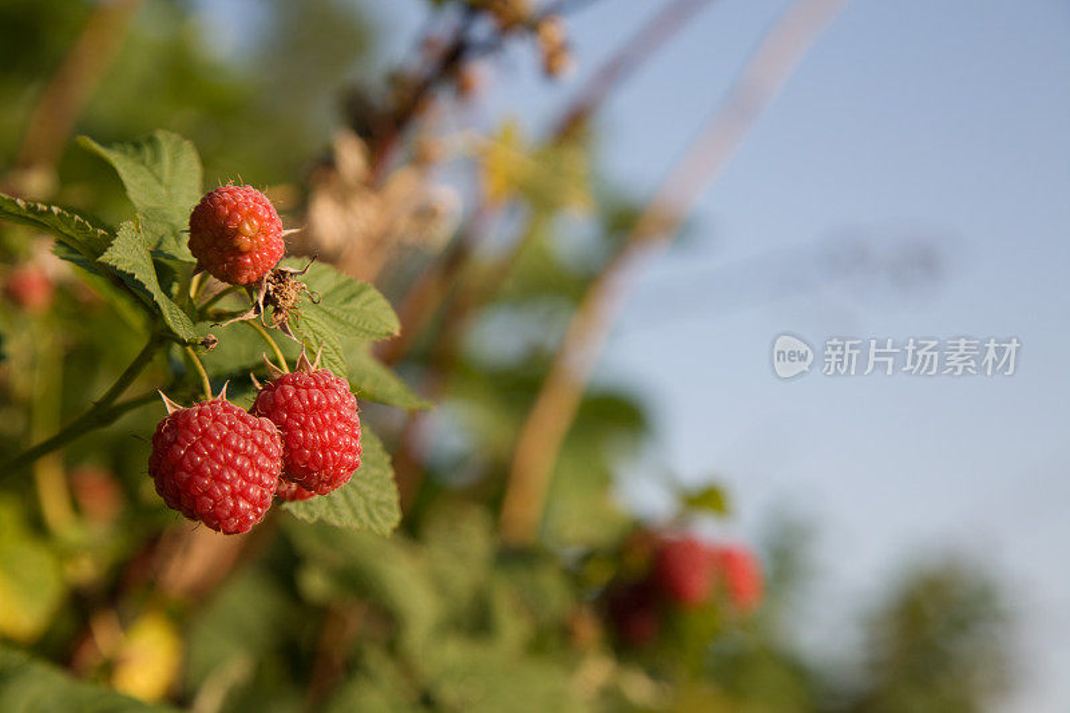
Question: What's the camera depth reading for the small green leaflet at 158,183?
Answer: Close to 22.5 cm.

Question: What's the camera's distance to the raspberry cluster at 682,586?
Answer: Its depth is about 39.3 cm.

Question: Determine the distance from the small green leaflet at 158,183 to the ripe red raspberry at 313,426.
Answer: I'd say 5.4 cm.

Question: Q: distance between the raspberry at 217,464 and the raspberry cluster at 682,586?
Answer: They're about 22.1 cm apart.

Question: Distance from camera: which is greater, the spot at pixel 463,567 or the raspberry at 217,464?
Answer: Probably the spot at pixel 463,567.

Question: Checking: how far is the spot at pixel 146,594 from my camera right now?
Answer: Close to 38.6 cm.

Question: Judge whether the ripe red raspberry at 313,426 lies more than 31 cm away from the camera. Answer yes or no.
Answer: no

